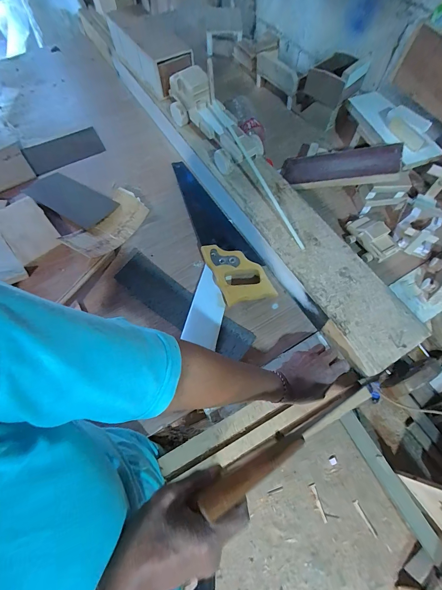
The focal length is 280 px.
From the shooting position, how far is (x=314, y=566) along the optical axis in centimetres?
93.6

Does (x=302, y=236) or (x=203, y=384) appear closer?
(x=203, y=384)

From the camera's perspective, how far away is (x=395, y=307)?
0.449 metres

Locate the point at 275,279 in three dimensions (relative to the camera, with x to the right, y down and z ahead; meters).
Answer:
(0.109, -0.031, 0.549)

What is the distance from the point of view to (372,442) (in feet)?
3.482

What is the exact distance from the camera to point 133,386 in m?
0.210

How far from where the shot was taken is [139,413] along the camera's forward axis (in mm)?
233

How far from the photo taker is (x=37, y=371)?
151mm

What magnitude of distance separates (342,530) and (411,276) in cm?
99.0

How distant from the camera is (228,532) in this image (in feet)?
0.699

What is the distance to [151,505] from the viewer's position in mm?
227

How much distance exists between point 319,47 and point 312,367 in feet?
3.686

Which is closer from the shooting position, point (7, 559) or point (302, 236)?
point (7, 559)

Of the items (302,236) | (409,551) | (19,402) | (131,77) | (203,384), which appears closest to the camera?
(19,402)

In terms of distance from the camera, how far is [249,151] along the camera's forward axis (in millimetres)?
541

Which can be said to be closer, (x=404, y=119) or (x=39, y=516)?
(x=39, y=516)

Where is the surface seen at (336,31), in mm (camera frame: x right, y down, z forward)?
(366, -832, 872)

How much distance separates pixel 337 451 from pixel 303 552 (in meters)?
0.349

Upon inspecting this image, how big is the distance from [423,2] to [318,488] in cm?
148.0

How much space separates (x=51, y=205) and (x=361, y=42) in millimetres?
993

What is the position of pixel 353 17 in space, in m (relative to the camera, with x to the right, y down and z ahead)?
(0.386, -0.806, 0.802)

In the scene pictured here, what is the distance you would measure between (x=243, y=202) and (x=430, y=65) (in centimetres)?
46.9

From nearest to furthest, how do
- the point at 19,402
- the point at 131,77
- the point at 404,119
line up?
the point at 19,402
the point at 404,119
the point at 131,77
